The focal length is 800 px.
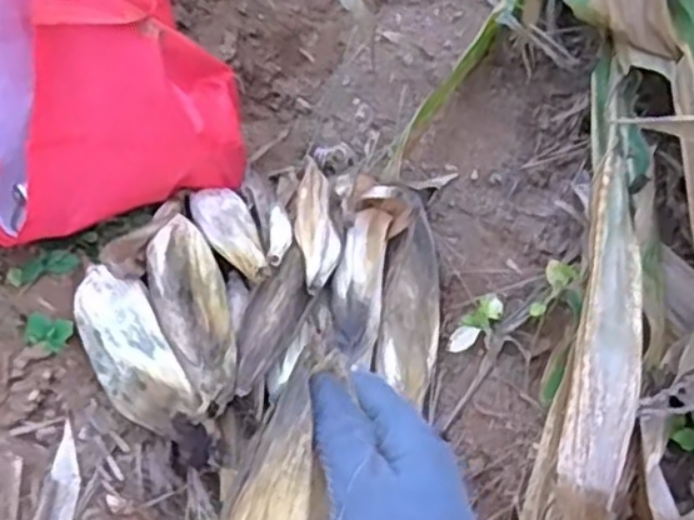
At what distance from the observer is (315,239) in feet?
2.825

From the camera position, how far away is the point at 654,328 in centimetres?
69.6

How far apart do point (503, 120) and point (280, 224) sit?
1.221ft

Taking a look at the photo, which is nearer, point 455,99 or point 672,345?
point 672,345

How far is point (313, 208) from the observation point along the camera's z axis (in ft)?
2.907

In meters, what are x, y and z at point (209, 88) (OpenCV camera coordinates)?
(-0.162, -0.203, 0.958)

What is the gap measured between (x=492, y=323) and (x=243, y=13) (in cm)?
71.3

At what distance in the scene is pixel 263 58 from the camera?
1224 millimetres

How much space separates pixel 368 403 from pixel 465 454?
1.616ft

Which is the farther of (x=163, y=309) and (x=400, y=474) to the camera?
(x=163, y=309)

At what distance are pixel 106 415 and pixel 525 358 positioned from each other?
0.438m

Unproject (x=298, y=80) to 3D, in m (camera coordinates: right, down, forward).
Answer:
(-0.073, -0.270, 1.215)

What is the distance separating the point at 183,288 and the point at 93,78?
0.225 meters

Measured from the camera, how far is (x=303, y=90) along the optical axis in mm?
1205

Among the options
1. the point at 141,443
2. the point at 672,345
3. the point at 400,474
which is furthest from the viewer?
the point at 141,443

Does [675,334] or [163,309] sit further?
[163,309]

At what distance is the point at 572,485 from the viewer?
0.537 m

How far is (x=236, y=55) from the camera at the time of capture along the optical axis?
121.1 centimetres

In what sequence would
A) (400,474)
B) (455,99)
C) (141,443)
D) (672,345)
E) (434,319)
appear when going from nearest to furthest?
(400,474), (672,345), (141,443), (434,319), (455,99)

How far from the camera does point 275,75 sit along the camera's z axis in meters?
1.208

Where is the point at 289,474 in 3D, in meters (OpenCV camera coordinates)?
(-0.024, 0.089, 0.336)

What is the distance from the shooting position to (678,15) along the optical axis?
0.834 m

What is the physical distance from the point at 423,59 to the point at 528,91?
0.568 feet
